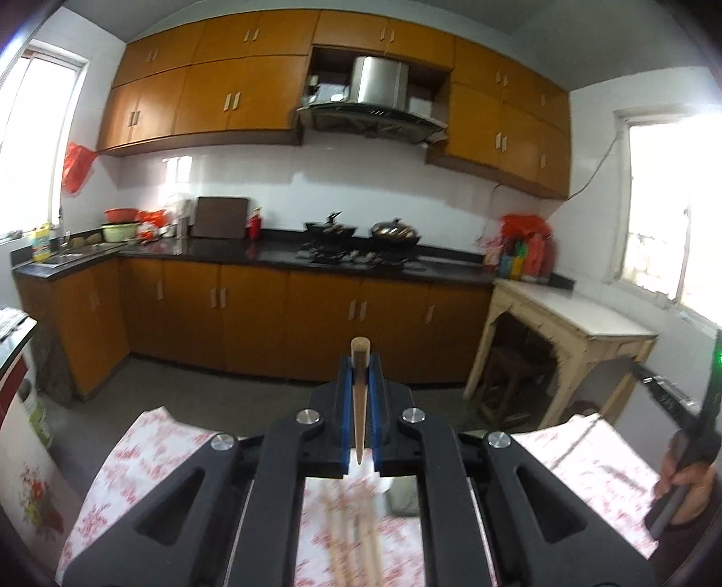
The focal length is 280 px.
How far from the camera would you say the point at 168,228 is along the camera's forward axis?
1.632 meters

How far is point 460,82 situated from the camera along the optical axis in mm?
1293

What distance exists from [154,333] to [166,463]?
1.418 metres

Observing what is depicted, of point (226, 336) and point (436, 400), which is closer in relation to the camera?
point (226, 336)

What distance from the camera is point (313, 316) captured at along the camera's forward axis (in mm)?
1452

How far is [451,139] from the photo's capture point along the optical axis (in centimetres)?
141.6

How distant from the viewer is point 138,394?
3.656 ft

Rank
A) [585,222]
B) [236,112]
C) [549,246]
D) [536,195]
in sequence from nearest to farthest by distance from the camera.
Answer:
[236,112] < [585,222] < [549,246] < [536,195]

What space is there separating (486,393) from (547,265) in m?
1.085

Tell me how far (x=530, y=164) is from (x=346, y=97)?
1.354m

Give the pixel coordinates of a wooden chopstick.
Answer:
(359,398)

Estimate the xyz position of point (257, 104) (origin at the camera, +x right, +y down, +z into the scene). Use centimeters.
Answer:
(-58.8, -109.1, 123.8)

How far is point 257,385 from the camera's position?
1.509 m

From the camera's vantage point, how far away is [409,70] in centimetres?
138.4

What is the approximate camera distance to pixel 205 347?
1.441m

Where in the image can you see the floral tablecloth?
(135,456)

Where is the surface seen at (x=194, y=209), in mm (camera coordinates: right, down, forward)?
(-1195, -613, 1678)

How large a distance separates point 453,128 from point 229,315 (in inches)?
67.13

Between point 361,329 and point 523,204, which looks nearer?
point 361,329
